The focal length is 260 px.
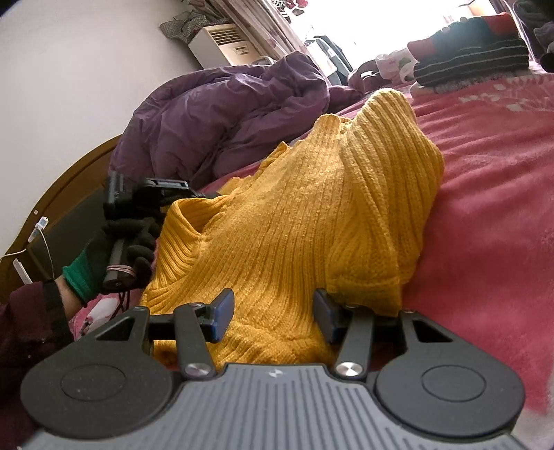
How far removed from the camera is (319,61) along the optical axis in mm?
2291

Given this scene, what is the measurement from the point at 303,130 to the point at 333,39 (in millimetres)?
2894

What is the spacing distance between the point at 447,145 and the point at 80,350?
0.27 m

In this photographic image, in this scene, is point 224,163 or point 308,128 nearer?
point 308,128

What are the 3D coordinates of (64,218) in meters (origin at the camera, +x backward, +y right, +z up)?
(-1.069, -1.151, 0.083)

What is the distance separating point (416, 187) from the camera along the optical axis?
0.11 metres

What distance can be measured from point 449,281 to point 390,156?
0.07 m

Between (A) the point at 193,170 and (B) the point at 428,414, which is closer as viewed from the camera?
(B) the point at 428,414

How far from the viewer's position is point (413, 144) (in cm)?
11.1

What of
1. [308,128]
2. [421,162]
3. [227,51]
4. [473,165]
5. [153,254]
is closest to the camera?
[421,162]

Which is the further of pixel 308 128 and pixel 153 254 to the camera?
pixel 308 128

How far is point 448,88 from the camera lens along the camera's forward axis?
10.61 inches

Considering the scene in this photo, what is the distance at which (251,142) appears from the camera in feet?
2.43

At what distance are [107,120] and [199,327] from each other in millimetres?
1917

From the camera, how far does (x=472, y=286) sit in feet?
0.30

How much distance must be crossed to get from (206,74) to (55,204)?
109.6 cm

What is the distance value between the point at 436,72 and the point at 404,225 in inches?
13.14

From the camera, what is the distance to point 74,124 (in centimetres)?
121.5

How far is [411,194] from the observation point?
10.9cm

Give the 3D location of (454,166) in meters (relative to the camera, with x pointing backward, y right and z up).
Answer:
(-0.152, 0.134, 0.049)

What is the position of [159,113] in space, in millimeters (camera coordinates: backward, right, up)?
(-852, -444, 467)

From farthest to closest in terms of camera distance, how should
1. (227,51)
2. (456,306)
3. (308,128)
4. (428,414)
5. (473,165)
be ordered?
1. (227,51)
2. (308,128)
3. (473,165)
4. (456,306)
5. (428,414)

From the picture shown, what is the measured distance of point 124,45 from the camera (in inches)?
57.65
